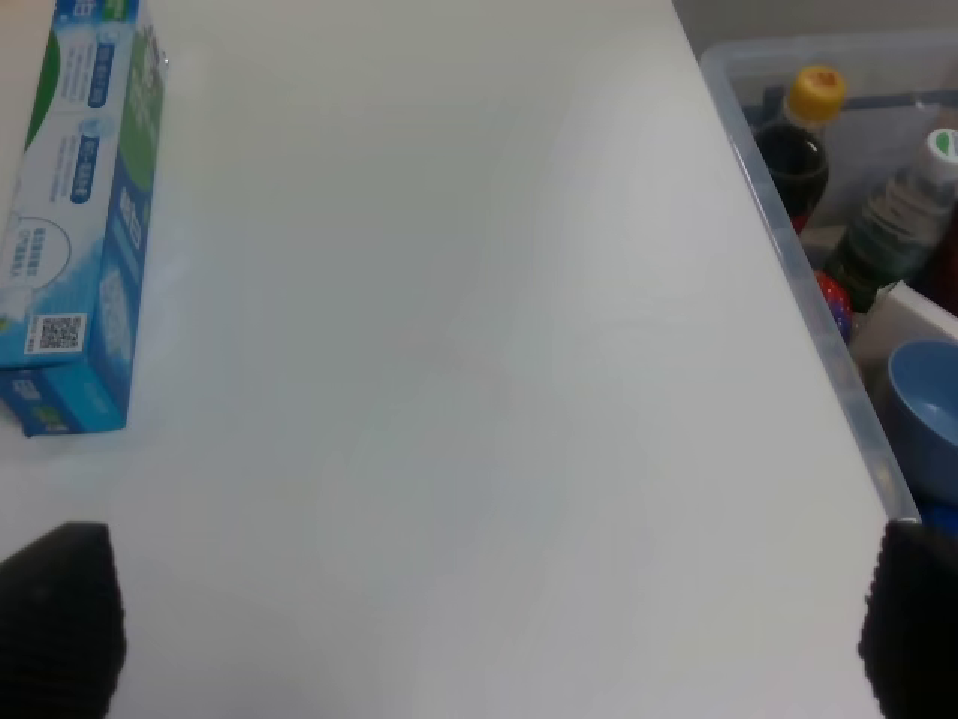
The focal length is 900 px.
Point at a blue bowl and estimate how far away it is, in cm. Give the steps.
Position in the image: (916, 403)
Edges: (916, 340), (916, 493)
Span in the image = 493 - 340 = 153 px
Actual span ~ 10.4 cm
Distance = focal length * actual span / span in the image = 900 * 10.4 / 153 = 61.2 cm
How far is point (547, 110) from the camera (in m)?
0.52
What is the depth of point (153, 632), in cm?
35.2
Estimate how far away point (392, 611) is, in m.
0.36
